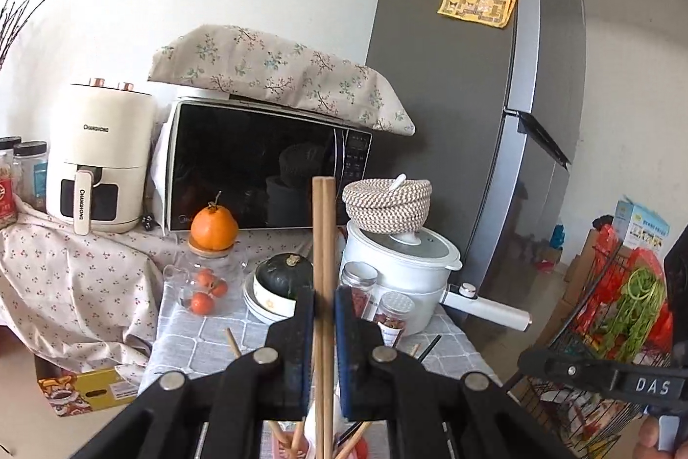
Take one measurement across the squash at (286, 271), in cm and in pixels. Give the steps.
Physical span ≈ 8.2 cm
Opposite edges: (277, 294), (294, 253)
Apparent span = sqrt((294 - 277)^2 + (294 - 253)^2) = 44 px
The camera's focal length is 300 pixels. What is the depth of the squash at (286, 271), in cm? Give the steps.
Depth = focal length * physical span / apparent span = 300 * 8.2 / 44 = 55.9 cm
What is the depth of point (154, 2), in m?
0.572
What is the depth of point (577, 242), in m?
2.005
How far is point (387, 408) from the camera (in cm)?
6.5
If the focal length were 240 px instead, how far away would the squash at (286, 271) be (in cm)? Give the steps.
Depth = focal length * physical span / apparent span = 240 * 8.2 / 44 = 44.7 cm
